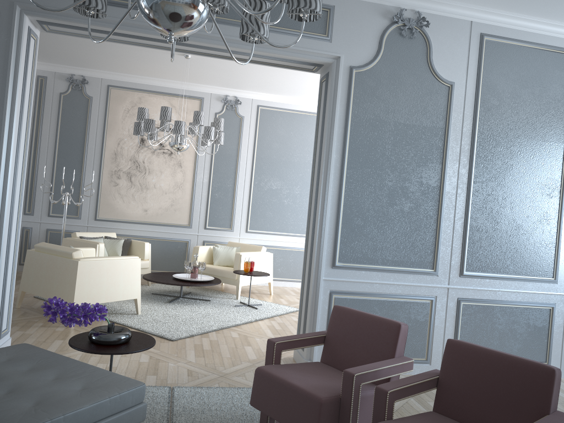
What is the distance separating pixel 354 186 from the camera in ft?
11.4

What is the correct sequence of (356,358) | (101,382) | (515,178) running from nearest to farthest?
(101,382) → (356,358) → (515,178)

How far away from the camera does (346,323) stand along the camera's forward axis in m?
2.58

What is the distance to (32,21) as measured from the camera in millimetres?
3154

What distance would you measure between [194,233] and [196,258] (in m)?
1.35

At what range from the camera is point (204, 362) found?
11.3ft

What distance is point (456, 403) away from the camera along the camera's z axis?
2.03m

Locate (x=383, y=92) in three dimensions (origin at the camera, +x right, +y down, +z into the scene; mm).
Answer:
(734, -799, 3526)

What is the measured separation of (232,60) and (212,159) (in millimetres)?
3359

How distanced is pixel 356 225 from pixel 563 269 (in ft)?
5.77

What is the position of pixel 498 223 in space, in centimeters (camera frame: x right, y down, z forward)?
(165, 16, 372)

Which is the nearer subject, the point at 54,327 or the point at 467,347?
the point at 467,347

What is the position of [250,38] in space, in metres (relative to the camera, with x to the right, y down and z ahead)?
(-0.12, -0.65, 1.94)

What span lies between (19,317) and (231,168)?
11.5 feet

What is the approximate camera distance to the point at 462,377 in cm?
204

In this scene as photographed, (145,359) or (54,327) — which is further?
(54,327)

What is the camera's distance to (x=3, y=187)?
3.04 metres

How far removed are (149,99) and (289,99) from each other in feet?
6.45

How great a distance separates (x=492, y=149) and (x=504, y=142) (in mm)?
118

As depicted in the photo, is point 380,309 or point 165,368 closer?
point 165,368

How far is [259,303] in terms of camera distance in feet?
18.6

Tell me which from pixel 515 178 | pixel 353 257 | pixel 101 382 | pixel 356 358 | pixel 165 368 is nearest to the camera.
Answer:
pixel 101 382

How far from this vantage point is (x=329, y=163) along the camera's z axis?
3.46 m
